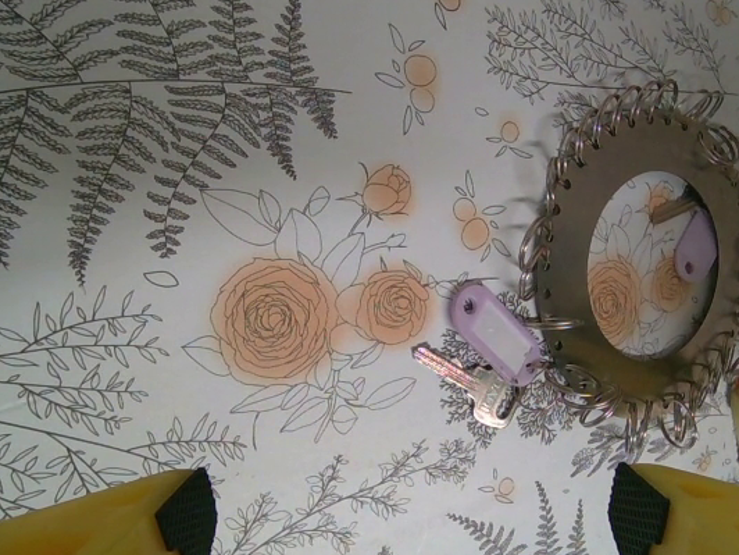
Question: how far away is the point at (236, 246) from the camera in this shot
In millimeters, please.
Answer: Around 168 mm

Question: Straight-line distance, the point at (563, 223) to the point at (510, 260) in millimeters?
Answer: Around 30 mm

Question: How much extra distance from the camera does the point at (510, 260) have compared with the point at (238, 449) in millimeters?
Answer: Around 40 mm

Question: distance from camera to the point at (352, 477) in millimeters?
Answer: Around 185 mm

Question: Camera distance of the point at (413, 541) in millimeters?
Answer: Around 196 mm

